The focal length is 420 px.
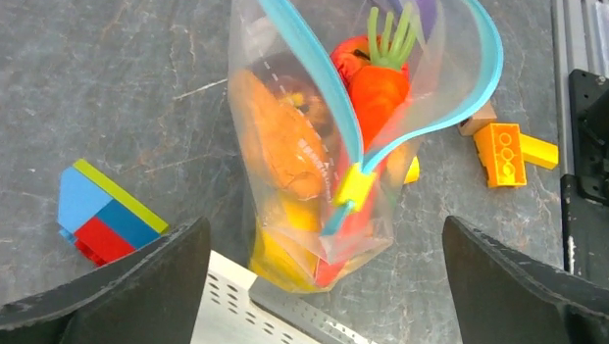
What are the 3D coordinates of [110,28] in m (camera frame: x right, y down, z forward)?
(-0.213, -0.158, 0.481)

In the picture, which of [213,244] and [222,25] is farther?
[222,25]

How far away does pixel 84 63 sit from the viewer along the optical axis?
0.450 metres

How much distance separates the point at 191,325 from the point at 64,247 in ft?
0.874

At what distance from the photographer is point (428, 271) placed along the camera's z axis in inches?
14.37

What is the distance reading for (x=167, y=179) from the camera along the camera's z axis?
15.28 inches

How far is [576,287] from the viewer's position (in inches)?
3.22

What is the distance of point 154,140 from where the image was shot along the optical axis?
40.9 centimetres

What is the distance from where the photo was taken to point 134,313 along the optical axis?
9.3 centimetres

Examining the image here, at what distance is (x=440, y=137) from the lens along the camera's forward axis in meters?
0.449

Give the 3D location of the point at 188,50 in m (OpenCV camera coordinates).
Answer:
(-0.126, -0.134, 0.477)

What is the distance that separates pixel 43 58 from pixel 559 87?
1.941ft

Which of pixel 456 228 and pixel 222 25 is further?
pixel 222 25

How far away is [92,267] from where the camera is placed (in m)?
0.340

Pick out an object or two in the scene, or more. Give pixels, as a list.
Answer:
- yellow slider [353, 184]

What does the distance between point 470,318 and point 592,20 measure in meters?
0.674

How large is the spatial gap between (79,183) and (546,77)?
535mm

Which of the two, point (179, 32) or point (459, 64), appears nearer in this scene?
point (459, 64)
